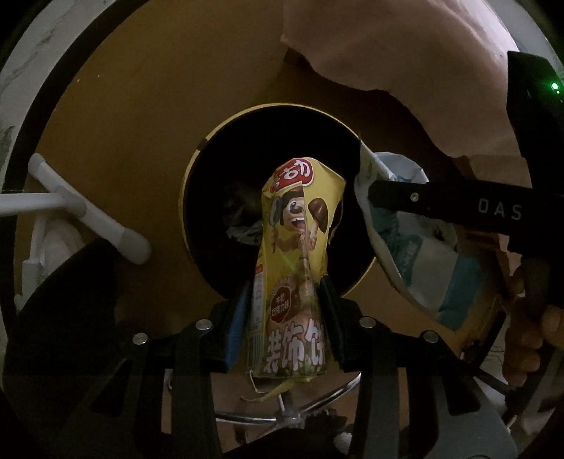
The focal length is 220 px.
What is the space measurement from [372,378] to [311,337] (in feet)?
0.108

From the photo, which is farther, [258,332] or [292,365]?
[258,332]

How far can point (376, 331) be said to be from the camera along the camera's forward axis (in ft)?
0.214

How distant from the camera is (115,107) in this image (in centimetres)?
24.1

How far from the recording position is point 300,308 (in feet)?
0.268

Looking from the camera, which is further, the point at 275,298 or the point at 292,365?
the point at 275,298

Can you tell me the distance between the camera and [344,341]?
66 mm

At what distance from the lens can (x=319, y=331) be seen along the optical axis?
0.077m

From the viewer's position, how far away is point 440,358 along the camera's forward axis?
1.88 inches

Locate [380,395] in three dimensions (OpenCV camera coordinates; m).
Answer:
(0.024, 0.041, 0.038)

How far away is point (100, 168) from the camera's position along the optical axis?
0.823 ft

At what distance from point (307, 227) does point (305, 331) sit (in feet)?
0.154

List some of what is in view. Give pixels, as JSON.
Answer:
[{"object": "faint crumpled scrap", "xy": [243, 233]}]

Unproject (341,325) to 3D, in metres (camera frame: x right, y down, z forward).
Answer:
(0.022, 0.035, 0.074)

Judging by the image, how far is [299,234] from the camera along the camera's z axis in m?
0.099

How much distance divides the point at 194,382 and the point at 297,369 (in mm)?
39

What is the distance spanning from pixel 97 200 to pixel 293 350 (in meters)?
0.366

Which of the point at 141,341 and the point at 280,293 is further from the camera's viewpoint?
the point at 280,293
